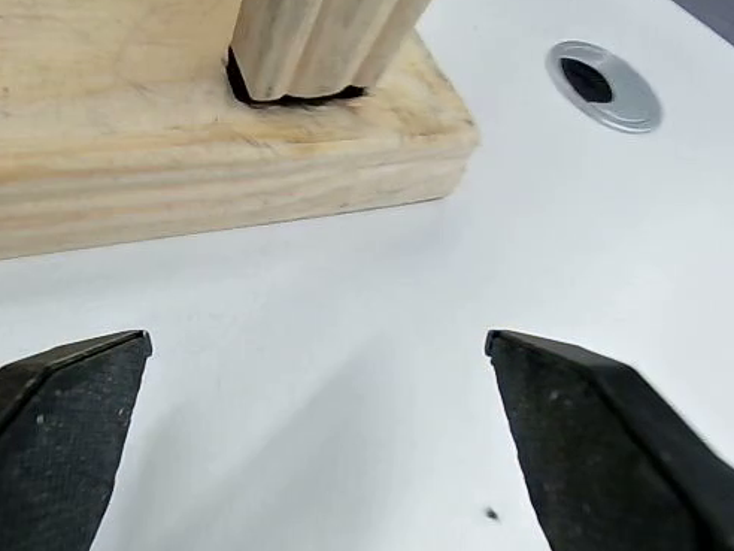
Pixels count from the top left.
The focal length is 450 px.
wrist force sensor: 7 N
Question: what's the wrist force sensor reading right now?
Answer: the wrist force sensor reads 7 N.

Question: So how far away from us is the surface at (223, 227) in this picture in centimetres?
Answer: About 14.3 centimeters

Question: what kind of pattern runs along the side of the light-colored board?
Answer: wood grain lines

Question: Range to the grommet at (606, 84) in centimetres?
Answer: About 25.9 centimeters

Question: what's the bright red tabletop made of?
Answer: the surface isn't red, it's white, and i can't tell for sure what it's made of.

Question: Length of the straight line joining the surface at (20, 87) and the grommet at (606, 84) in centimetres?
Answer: About 26.2 centimeters

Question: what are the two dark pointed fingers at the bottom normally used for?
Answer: gripping and picking things up

